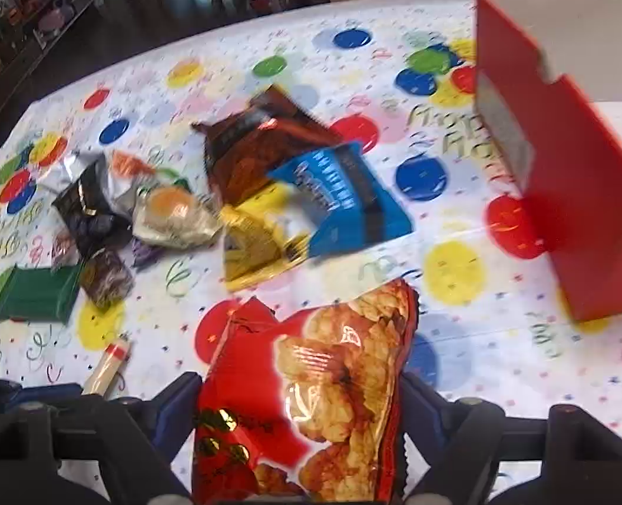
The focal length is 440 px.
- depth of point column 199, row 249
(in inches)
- 11.8 inches
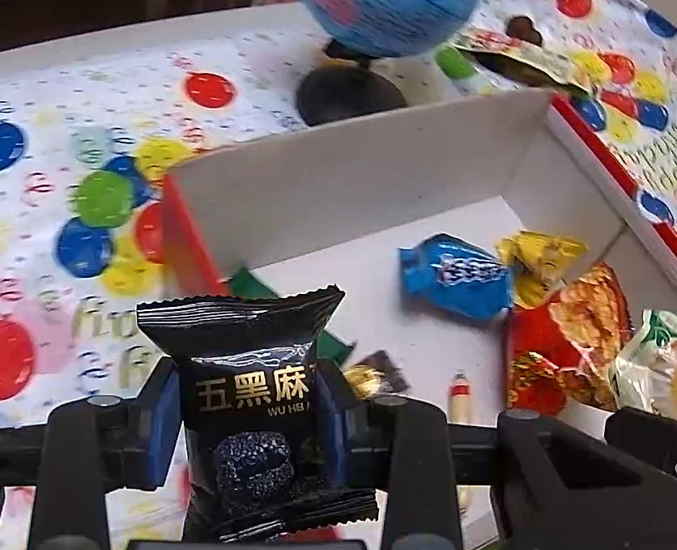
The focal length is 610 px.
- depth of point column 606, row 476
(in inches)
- 3.3 inches
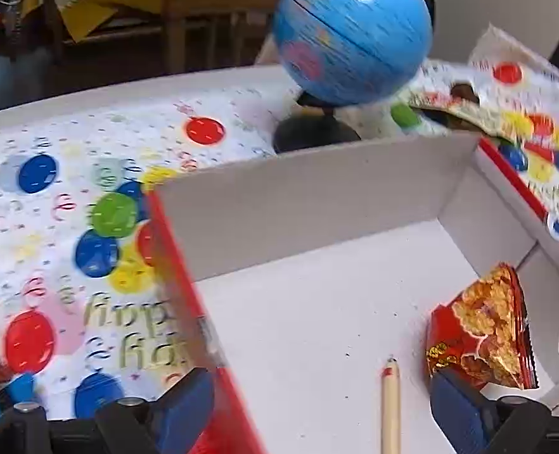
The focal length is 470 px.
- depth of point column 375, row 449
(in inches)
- 11.6 inches
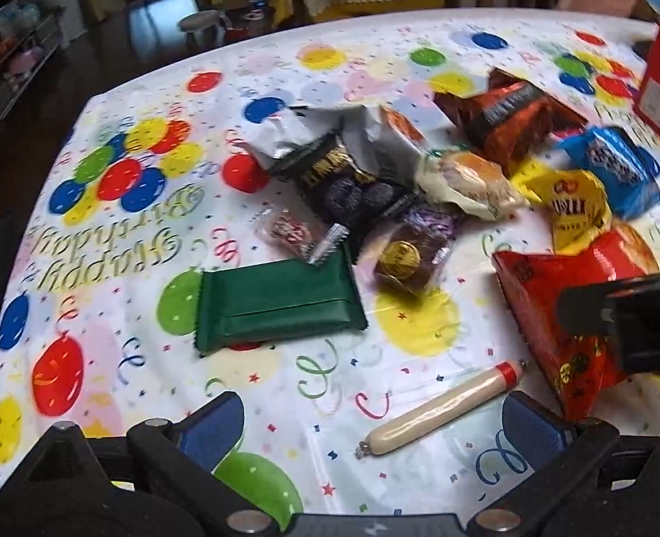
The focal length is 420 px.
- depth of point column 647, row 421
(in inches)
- 6.3 inches
